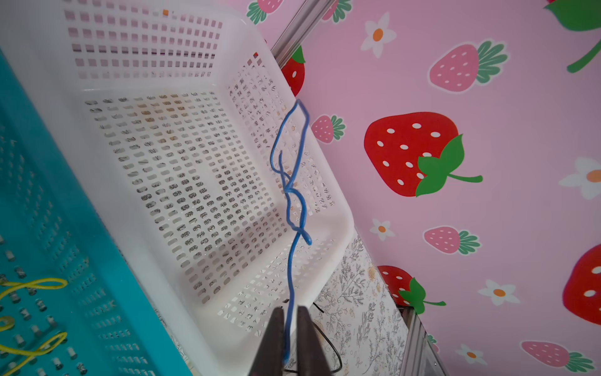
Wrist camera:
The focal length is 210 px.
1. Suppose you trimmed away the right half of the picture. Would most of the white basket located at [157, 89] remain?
Yes.
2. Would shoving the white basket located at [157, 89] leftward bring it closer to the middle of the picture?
No.
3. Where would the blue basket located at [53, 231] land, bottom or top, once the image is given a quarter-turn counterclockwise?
Bottom.
